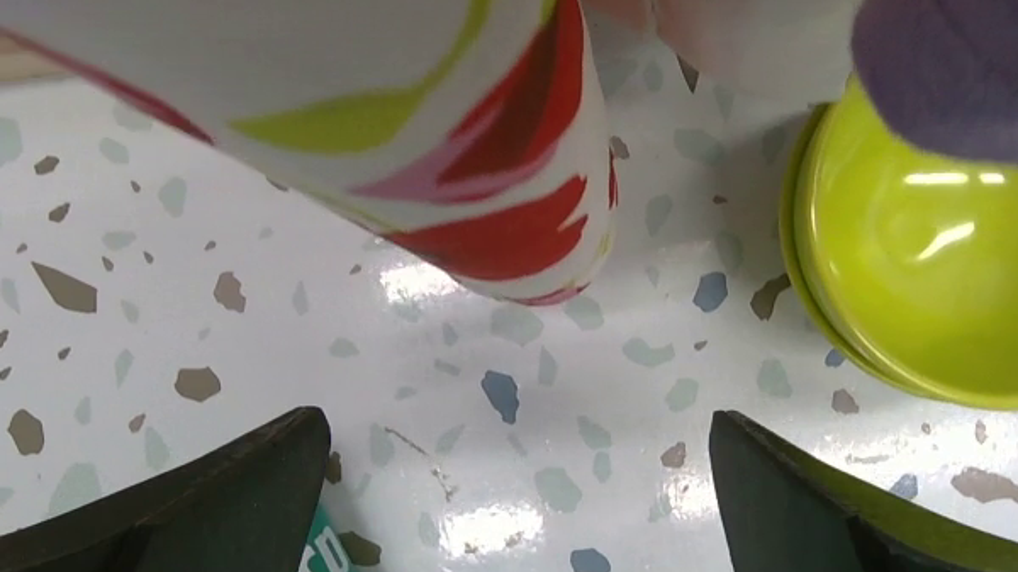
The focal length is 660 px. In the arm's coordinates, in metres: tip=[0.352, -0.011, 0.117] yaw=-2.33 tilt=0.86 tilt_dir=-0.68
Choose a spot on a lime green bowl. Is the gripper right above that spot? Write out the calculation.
Lime green bowl: at (944, 265)
Spot straight below the gripper: (554, 382)
Error right in the picture ≈ 0.132 m
Error up in the picture ≈ 0.043 m
Picture right, in the arm's axes = (cos(yaw), sin(yaw)) = (cos(-2.33), sin(-2.33)) = (-0.688, -0.725)
Picture up, in the arm's axes = (-sin(yaw), cos(yaw)) = (0.725, -0.688)
Move = error right · picture right + error up · picture up = 0.132 · (-0.688, -0.725) + 0.043 · (0.725, -0.688) = (-0.060, -0.125) m
New position = tip + move = (0.352, -0.011) + (-0.060, -0.125) = (0.292, -0.136) m
Length of the move = √((-0.060)² + (-0.125)²) = 0.139 m
Lined up (within 0.02 m)? 0.139 ≥ 0.02, so no
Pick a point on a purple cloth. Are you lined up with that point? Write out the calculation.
Purple cloth: at (971, 28)
Spot straight below the gripper: (554, 382)
Error right in the picture ≈ 0.047 m
Error up in the picture ≈ 0.045 m
Picture right, in the arm's axes = (cos(yaw), sin(yaw)) = (cos(-2.33), sin(-2.33)) = (-0.688, -0.725)
Picture up, in the arm's axes = (-sin(yaw), cos(yaw)) = (0.725, -0.688)
Move = error right · picture right + error up · picture up = 0.047 · (-0.688, -0.725) + 0.045 · (0.725, -0.688) = (0.000, -0.065) m
New position = tip + move = (0.352, -0.011) + (0.000, -0.065) = (0.352, -0.076) m
Length of the move = √(0.000² + (-0.065)²) = 0.065 m
Lined up (within 0.02 m)? 0.065 ≥ 0.02, so no
